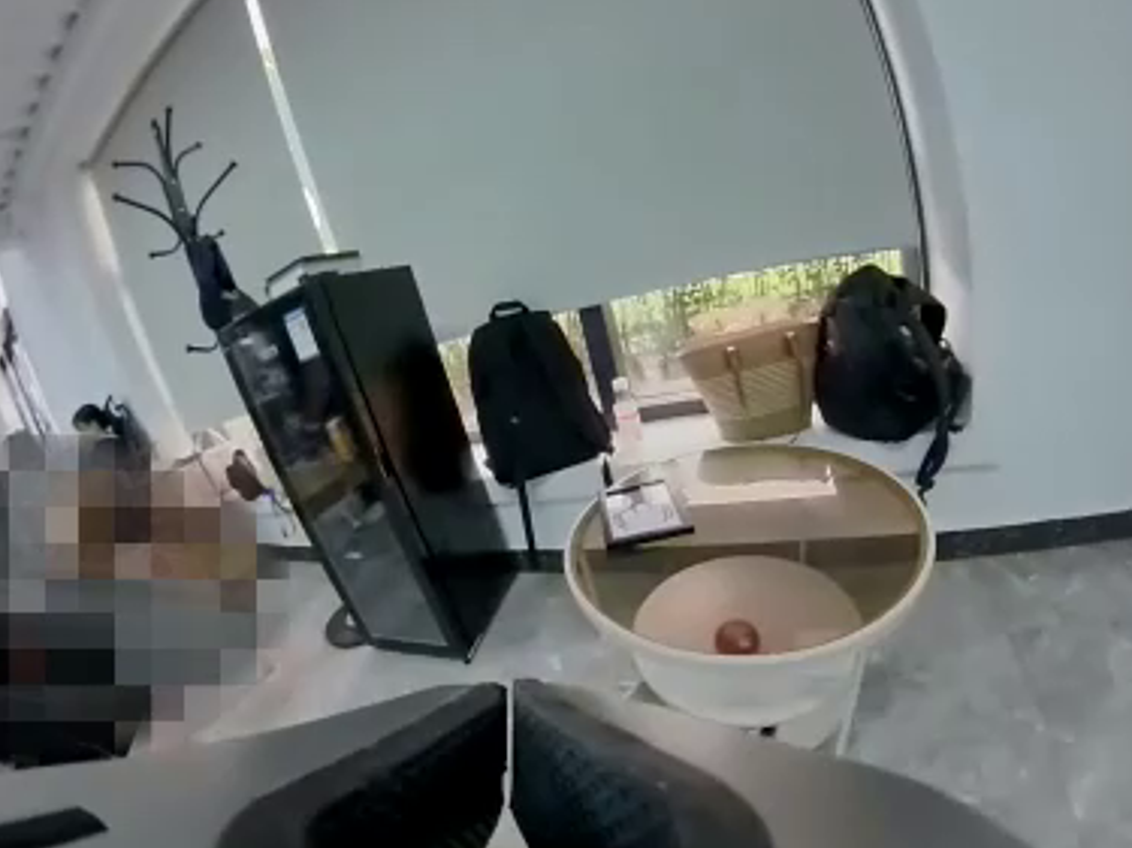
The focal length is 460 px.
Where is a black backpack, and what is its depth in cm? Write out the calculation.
Pixel: (541, 424)
Edges: (500, 307), (556, 469)
Size in pixels = √((556 − 500)² + (469 − 307)²) = 171 px
Physical size ≈ 53.0 cm
Distance from the camera = focal length × physical size / size in pixels = 460 × 53.0 / 171 = 142.6 cm
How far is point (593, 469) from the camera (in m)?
1.357
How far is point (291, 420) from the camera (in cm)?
115.7
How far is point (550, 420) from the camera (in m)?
1.340
